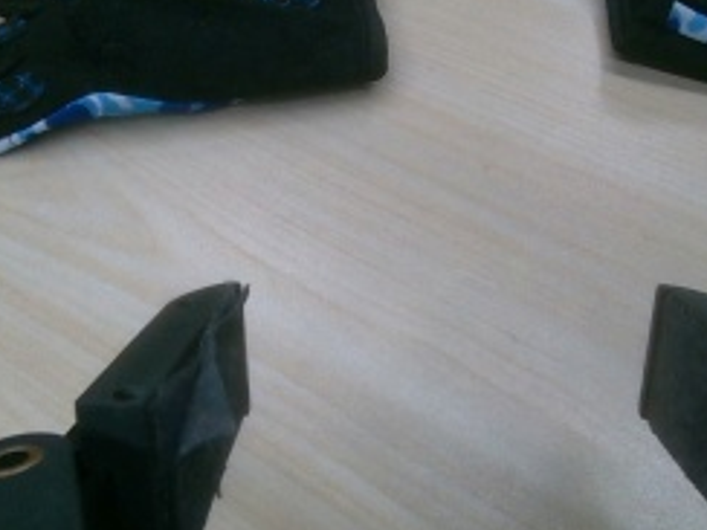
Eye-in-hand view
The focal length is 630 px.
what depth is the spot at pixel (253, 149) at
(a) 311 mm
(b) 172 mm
b
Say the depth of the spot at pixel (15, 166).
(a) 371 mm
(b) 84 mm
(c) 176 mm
c
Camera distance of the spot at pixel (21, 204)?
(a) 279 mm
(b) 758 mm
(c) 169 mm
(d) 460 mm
c
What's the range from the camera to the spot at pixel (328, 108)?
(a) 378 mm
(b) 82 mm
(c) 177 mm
c
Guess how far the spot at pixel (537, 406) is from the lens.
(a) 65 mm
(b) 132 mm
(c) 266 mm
b
